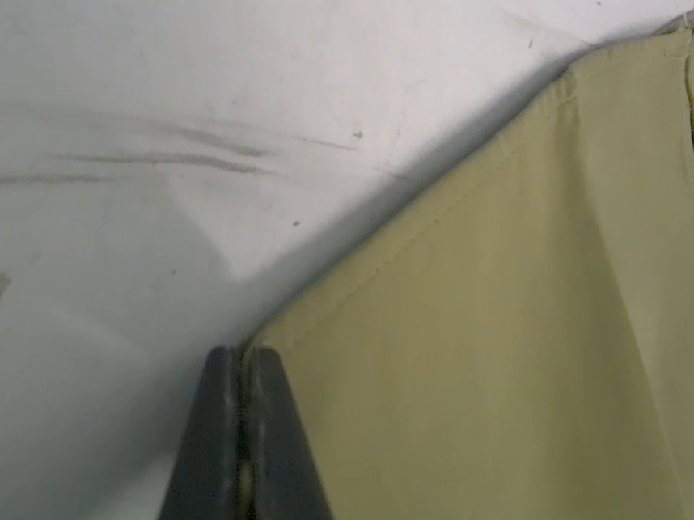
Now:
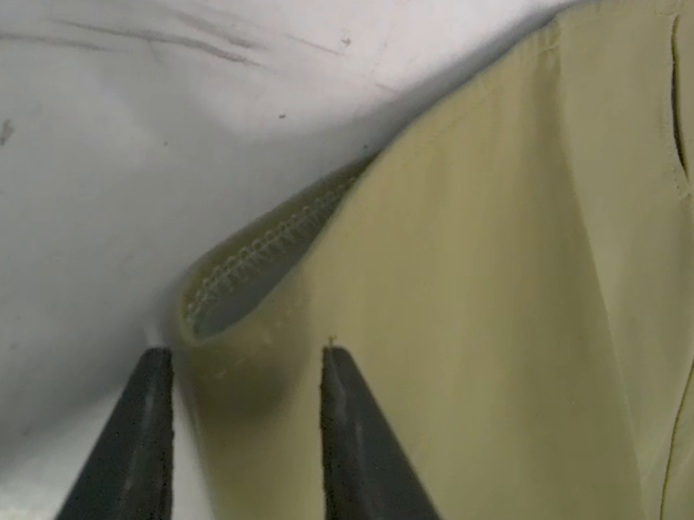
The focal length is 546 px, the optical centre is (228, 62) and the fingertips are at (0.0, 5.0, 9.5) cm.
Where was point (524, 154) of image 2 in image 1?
[552, 210]
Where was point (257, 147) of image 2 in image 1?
[271, 260]
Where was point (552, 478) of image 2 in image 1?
out of view
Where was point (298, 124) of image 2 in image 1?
[313, 229]
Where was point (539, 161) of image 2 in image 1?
[567, 217]
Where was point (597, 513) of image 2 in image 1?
out of view
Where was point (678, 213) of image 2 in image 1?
out of view
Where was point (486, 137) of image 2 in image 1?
[512, 196]
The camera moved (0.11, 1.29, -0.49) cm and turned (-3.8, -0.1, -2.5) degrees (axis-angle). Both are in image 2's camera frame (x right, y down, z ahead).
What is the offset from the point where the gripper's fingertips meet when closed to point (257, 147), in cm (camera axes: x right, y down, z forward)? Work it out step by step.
Match in image 1: (271, 260)
Lens distortion: small, but non-square pixels can throw off triangulation
Depth by eye ≈ 11.4 cm
Right of the camera = (x - centre x) × depth / focal length = (257 - 228) × 11.4 / 546 = 0.6 cm
Down from the camera = (y - centre y) × depth / focal length = (147 - 62) × 11.4 / 546 = 1.8 cm
Offset = (right, down, depth) - fingertips = (0.6, 1.8, 11.4) - (0.0, 5.0, 9.5) = (0.6, -3.2, 1.9) cm
Between the fingers? no
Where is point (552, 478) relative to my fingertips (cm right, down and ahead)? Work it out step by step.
Match in image 1: out of view, so can't triangulate
Depth by eye ≈ 17.3 cm
Right of the camera ≈ 10.3 cm
Down from the camera ≈ 12.4 cm
Offset = (right, down, depth) - fingertips = (10.3, 12.4, 17.3) - (0.0, 5.0, 9.5) = (10.3, 7.4, 7.8) cm
Between the fingers? no
